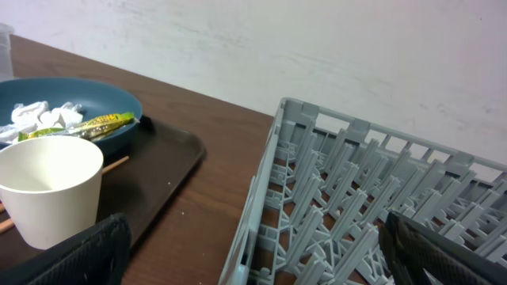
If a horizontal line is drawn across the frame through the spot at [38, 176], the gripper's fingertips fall below it.
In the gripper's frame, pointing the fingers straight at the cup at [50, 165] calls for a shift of 18.8 cm left and 4.8 cm down.
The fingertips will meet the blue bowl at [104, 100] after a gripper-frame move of 24.8 cm left, 4.4 cm down and 34.5 cm forward.
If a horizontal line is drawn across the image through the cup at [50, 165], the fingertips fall below it.
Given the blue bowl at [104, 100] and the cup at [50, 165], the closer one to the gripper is the cup.
